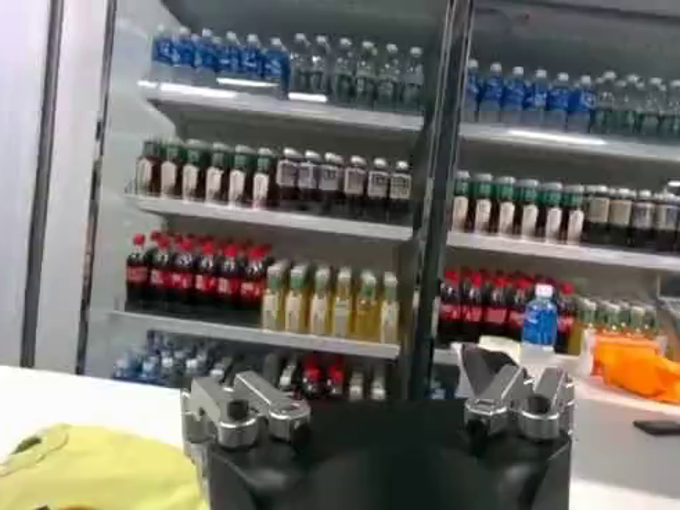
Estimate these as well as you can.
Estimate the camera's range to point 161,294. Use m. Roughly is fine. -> About 1.4 m from the camera.
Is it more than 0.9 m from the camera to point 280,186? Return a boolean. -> True
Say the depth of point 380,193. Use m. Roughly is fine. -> 1.4 m or so.
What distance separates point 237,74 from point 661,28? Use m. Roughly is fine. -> Straight line: 1.3 m.
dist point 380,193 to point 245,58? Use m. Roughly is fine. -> I'd say 0.6 m.
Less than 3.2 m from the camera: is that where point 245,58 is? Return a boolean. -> True
